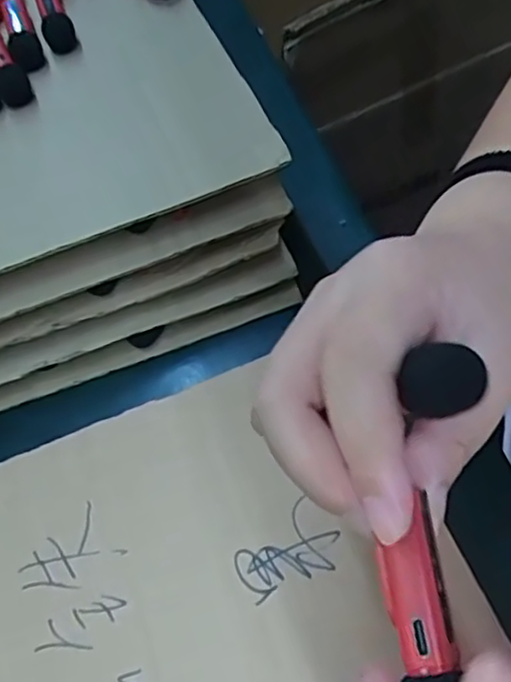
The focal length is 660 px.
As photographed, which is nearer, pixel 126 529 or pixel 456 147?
pixel 126 529

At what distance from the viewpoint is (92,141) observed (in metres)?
0.40

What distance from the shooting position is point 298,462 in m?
0.18

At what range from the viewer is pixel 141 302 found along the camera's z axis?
0.38 m

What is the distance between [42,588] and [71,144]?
0.815 feet

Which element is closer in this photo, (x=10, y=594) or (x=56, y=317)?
(x=10, y=594)

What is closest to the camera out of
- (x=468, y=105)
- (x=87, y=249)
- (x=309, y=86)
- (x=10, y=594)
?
(x=10, y=594)

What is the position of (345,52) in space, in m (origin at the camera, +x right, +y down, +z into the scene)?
(0.095, -0.306, 0.701)

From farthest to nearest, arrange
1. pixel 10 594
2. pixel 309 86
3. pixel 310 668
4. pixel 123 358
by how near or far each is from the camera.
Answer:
pixel 309 86 → pixel 123 358 → pixel 10 594 → pixel 310 668

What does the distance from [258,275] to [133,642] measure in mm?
207

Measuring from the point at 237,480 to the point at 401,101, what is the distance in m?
0.63

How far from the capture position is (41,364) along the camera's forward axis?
1.264ft

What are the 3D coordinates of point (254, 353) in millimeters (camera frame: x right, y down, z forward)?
(-1, 8, 411)

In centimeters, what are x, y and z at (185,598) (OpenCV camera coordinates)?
(-3.2, 12.0, 31.0)

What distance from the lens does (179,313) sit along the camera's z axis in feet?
1.29

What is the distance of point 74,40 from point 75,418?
0.789 feet

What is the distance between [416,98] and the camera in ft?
2.70

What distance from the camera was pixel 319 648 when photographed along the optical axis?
294 millimetres

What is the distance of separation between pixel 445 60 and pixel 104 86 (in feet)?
1.73

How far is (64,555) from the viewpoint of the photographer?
1.068 feet

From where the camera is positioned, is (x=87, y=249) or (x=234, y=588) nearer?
(x=234, y=588)

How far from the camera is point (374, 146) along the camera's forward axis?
2.841ft

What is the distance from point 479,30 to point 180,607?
732mm
